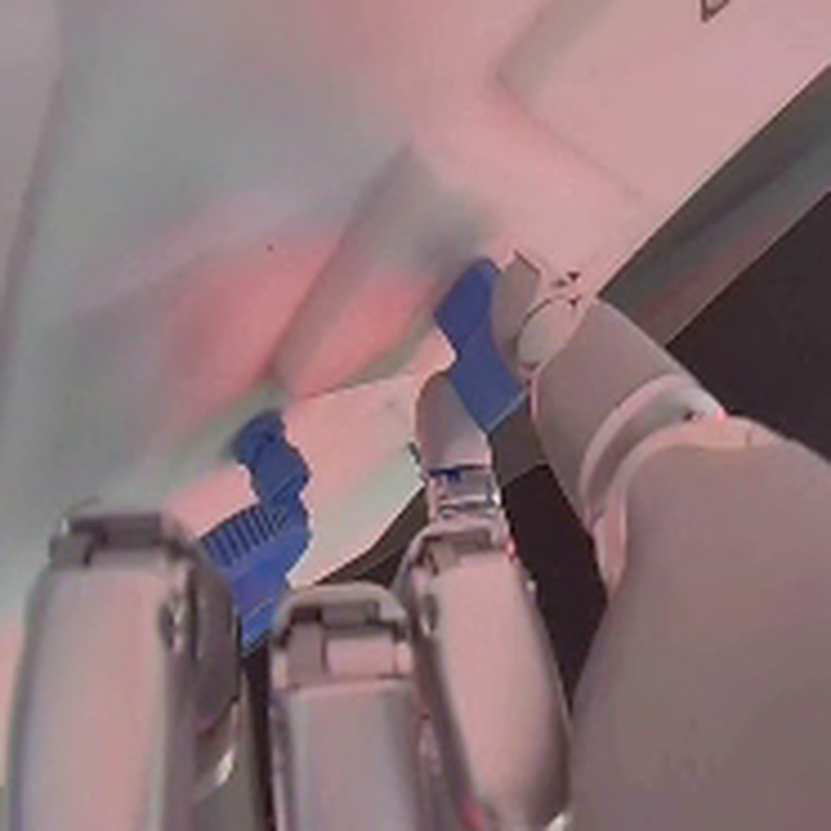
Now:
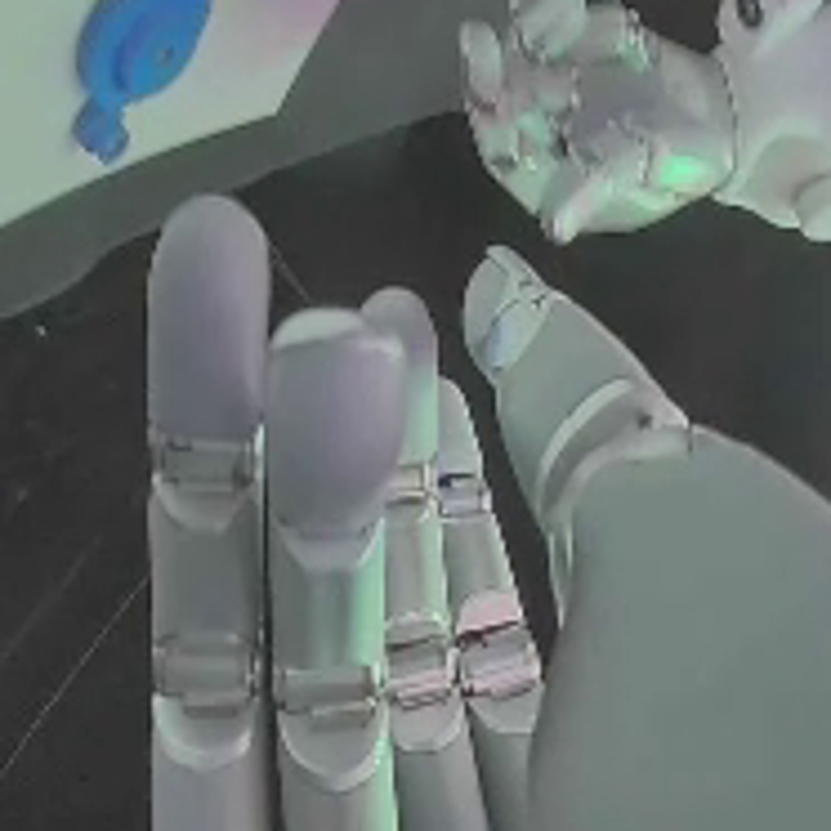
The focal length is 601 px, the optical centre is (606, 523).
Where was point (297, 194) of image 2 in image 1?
hidden
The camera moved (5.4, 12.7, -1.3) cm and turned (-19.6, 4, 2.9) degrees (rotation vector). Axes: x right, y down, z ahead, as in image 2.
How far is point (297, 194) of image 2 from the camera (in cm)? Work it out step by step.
Same point in image 1: hidden, so can't triangulate
Depth ≈ 81.9 cm
